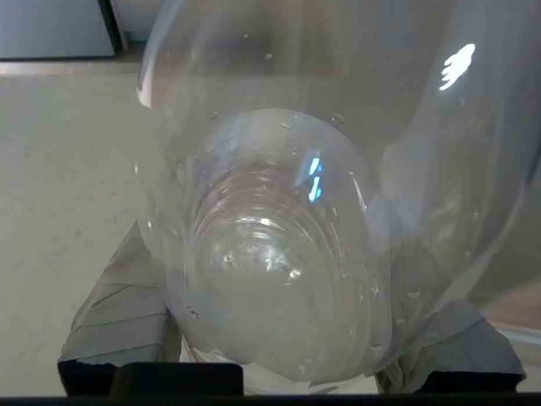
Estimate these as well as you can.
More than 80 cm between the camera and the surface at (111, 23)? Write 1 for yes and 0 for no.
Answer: 1
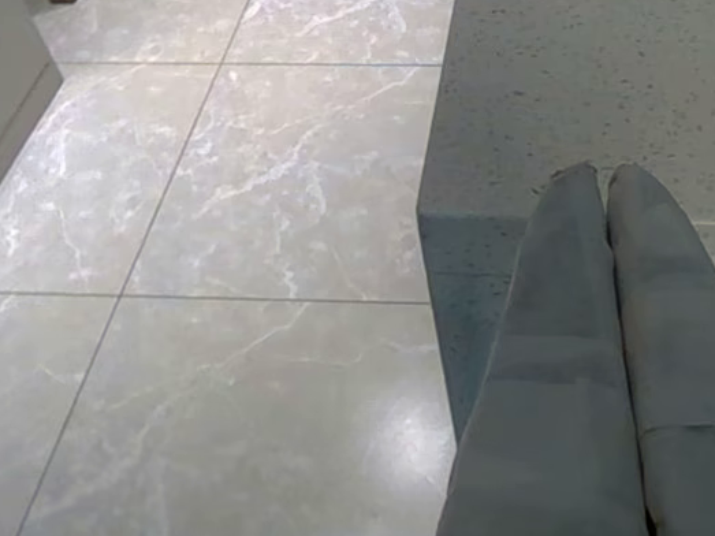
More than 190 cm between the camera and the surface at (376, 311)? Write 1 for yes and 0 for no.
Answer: 0
